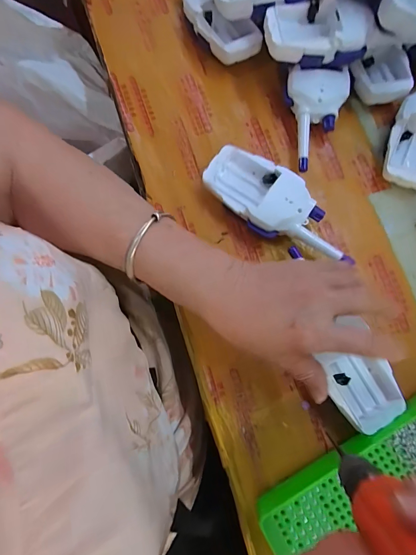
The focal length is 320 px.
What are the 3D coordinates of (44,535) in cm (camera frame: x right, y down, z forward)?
(-6.9, 10.8, 13.3)

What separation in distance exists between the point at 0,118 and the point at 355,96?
0.357 meters

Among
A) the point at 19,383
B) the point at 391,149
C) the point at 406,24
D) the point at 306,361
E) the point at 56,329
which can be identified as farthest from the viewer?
the point at 391,149

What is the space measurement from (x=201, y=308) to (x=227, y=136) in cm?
22.2

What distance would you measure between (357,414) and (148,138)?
350 mm

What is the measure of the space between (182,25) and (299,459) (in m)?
0.493

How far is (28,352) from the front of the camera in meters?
0.155

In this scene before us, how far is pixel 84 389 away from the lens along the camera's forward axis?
0.587 ft

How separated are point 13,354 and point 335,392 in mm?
248

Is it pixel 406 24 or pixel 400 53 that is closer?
pixel 406 24

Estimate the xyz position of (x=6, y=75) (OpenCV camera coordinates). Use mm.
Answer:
(-275, -276, 431)

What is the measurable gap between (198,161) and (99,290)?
18.9 centimetres

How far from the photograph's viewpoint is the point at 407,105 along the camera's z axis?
0.325 metres

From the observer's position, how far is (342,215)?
0.339 metres

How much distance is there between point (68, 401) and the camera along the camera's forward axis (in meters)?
0.166

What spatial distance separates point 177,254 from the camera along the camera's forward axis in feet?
0.764

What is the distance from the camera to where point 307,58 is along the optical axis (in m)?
0.319

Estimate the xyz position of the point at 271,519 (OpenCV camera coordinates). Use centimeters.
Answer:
(4.8, 18.4, 24.0)

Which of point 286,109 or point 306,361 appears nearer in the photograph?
point 306,361

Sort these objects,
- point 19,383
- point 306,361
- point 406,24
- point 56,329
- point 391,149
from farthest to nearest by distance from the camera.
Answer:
point 391,149 > point 406,24 > point 306,361 > point 56,329 > point 19,383

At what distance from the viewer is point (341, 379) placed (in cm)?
26.7

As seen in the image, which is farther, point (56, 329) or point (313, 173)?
point (313, 173)

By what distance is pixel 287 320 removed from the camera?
0.216 meters
